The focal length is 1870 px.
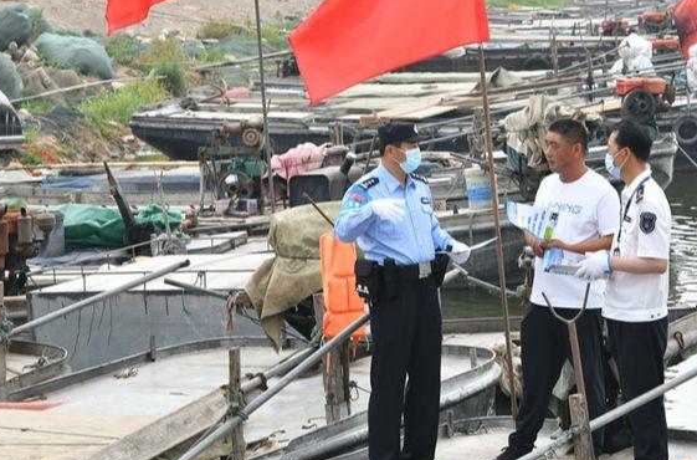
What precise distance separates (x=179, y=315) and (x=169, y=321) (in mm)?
90

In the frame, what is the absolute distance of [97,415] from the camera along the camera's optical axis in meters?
9.83

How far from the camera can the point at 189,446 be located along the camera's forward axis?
891 centimetres

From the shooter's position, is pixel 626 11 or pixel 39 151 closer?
pixel 39 151

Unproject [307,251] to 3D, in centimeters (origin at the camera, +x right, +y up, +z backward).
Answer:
(-25, -13, -1136)

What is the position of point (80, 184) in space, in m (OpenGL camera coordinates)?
(-3.05, 0.52, -21.46)

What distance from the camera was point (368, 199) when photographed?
8263 millimetres

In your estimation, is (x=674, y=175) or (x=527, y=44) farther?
(x=527, y=44)

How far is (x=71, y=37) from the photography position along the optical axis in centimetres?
3398

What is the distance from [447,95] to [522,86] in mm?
2391

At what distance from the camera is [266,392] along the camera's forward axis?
844 cm

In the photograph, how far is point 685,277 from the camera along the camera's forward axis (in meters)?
21.2

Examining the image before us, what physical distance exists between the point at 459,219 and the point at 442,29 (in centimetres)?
870

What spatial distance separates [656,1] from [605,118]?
28761mm

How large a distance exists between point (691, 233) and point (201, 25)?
20.1m

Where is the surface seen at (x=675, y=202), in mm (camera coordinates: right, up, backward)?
(4761, 406, -27056)

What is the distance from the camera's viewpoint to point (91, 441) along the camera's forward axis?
914 centimetres

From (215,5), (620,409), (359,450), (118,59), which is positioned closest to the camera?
(620,409)

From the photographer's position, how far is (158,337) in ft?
46.8

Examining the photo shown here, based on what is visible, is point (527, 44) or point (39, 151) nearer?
point (39, 151)

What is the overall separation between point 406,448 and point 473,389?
2377 mm

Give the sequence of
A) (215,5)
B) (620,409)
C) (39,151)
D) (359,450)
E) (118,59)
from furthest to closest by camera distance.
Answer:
(215,5)
(118,59)
(39,151)
(359,450)
(620,409)

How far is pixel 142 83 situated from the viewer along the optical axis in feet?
108
